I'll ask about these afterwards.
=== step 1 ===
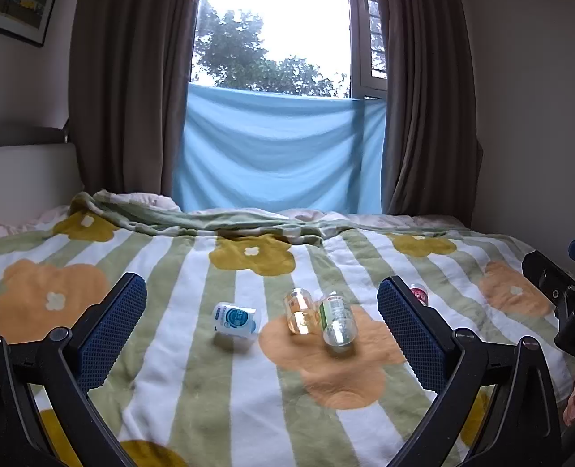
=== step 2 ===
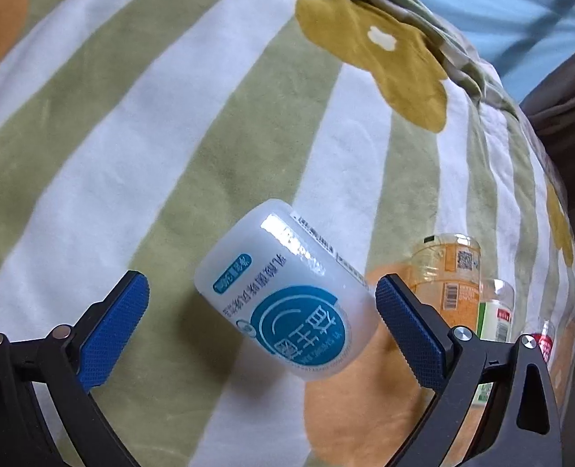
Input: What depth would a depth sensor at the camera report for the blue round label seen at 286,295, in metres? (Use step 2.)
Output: 0.102
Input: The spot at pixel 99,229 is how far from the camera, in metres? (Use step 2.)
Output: 0.127
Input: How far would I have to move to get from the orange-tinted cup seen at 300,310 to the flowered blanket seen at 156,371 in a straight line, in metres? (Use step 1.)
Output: 0.279
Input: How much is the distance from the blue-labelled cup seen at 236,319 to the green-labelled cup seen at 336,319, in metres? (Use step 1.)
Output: 0.175
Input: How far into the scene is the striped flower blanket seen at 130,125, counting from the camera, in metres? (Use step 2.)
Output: 0.148
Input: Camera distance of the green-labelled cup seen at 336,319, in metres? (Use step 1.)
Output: 0.472
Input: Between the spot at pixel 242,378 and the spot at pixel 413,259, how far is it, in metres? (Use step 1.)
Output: 0.612
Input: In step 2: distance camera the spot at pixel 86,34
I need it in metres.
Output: 0.137
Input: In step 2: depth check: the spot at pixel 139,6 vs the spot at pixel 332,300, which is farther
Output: spot at pixel 139,6
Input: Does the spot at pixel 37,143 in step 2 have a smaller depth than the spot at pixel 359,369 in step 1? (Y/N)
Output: Y
